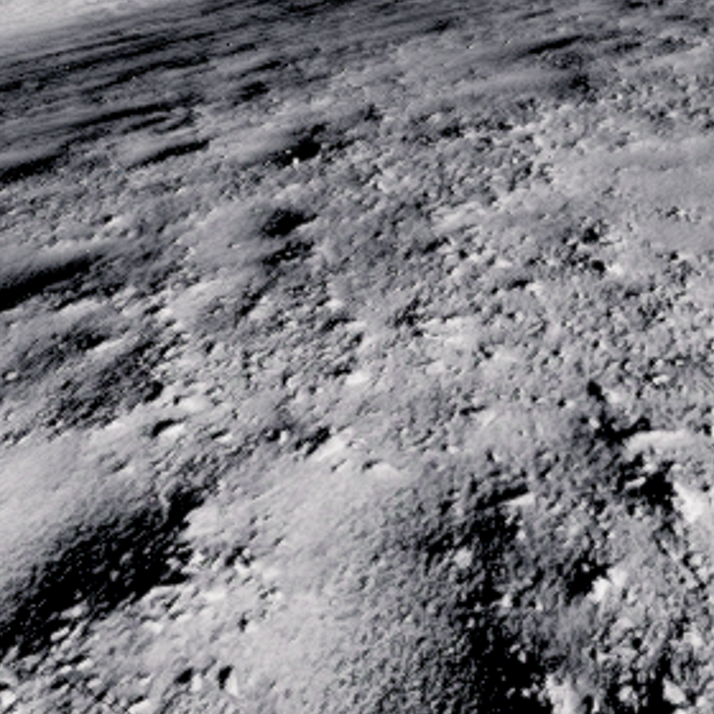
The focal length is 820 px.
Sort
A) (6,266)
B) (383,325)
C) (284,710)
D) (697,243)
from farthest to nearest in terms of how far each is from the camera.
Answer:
(6,266) > (697,243) > (383,325) > (284,710)

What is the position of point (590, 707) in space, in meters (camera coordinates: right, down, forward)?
(0.45, 0.68, 1.90)

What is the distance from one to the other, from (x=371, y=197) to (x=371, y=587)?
262cm

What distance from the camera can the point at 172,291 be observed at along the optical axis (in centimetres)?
356

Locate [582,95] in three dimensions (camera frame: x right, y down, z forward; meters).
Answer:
(1.54, -1.84, 5.76)

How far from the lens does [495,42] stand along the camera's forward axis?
26.8 ft

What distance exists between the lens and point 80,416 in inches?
111

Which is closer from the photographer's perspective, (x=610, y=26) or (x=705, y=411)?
(x=705, y=411)

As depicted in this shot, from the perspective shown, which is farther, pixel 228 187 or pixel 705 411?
pixel 228 187

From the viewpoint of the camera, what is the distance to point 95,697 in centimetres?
193

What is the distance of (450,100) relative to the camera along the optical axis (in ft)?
20.0

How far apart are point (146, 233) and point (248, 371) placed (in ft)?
5.27

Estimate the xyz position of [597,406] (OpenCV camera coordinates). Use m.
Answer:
(0.71, 0.13, 2.72)

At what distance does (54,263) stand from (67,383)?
1211mm

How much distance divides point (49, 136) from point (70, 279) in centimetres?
363

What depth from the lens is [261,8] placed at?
18.1 meters

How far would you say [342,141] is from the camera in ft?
17.8

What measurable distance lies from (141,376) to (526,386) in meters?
1.35

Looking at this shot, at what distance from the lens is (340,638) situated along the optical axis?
2046mm

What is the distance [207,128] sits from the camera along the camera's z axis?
627 cm

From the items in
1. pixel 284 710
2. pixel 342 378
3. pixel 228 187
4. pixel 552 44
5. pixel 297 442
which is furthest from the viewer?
pixel 552 44

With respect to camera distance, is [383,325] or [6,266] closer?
[383,325]

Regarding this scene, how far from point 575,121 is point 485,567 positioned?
12.4 feet
